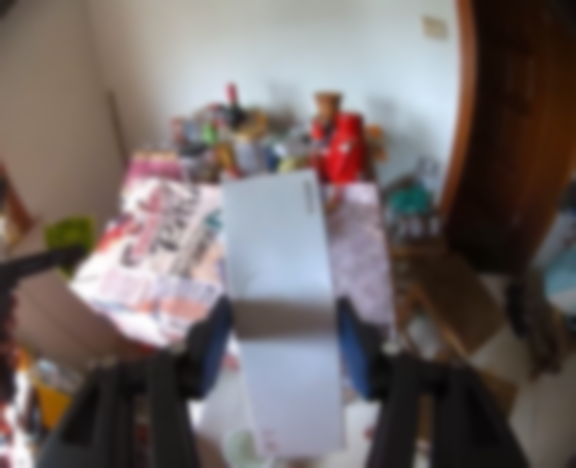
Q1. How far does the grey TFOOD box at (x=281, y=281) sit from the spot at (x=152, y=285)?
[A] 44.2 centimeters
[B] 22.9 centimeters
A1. A

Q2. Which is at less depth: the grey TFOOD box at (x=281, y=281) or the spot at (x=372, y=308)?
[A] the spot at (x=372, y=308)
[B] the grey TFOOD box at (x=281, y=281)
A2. B

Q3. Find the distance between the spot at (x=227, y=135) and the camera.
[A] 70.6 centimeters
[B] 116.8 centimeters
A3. A

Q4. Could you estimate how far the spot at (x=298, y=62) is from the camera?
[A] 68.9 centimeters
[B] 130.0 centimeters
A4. A

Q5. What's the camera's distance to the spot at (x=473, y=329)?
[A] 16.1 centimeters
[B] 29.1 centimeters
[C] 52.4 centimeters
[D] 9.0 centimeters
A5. C

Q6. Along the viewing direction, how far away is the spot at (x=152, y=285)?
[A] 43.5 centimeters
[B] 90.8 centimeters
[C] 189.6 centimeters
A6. A

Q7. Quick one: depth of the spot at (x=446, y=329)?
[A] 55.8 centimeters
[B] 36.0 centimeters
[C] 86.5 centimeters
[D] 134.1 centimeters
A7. A

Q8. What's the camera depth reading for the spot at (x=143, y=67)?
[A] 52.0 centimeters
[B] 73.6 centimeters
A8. B

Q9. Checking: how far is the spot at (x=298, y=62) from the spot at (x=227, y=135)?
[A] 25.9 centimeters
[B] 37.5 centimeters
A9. B

